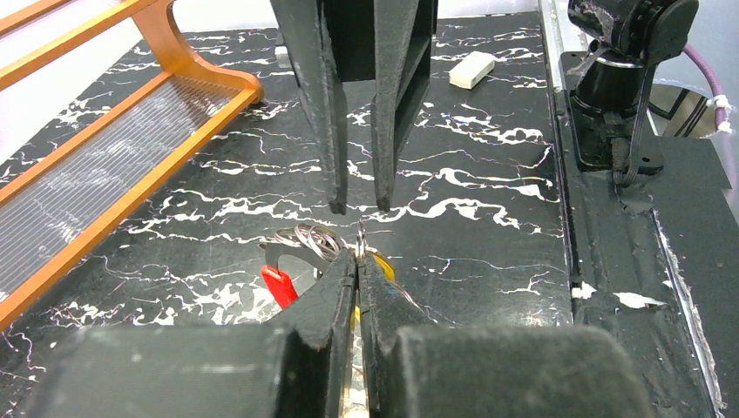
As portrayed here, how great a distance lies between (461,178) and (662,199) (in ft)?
0.554

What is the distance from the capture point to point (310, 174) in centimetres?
40.5

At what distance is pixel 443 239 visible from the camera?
32.8cm

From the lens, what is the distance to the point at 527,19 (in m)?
0.544

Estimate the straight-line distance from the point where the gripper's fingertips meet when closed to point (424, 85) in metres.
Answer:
0.090

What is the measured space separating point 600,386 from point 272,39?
692mm

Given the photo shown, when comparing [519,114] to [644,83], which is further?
[519,114]

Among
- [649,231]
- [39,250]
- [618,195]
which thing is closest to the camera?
[649,231]

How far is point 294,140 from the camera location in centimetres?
44.5

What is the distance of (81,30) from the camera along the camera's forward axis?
1.110ft

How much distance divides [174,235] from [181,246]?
0.062ft

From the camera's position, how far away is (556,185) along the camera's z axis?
1.132ft

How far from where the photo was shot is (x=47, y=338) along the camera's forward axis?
325 millimetres

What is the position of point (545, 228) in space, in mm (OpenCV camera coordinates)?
(156, 14, 319)

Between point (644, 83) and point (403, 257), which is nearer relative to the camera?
point (403, 257)

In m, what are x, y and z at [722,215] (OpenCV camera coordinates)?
(0.289, 0.002, 0.299)

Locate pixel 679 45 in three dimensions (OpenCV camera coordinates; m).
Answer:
(0.265, -0.140, 0.311)

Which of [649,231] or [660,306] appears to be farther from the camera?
[649,231]

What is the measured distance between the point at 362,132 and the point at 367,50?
0.855 feet

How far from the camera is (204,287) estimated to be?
0.334 metres

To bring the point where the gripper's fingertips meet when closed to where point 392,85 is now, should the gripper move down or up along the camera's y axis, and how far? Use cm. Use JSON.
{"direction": "up", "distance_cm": 6.2}

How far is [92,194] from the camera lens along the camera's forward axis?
435 millimetres

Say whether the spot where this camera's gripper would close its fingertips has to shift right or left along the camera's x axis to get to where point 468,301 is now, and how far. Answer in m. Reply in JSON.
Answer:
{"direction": "right", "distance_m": 0.084}

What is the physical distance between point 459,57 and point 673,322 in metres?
0.386

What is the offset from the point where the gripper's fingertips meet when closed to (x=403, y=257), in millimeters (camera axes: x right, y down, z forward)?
(38, 20, 173)

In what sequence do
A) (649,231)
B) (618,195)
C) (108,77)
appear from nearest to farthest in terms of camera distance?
(649,231)
(618,195)
(108,77)

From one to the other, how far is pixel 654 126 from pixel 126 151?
0.603 metres
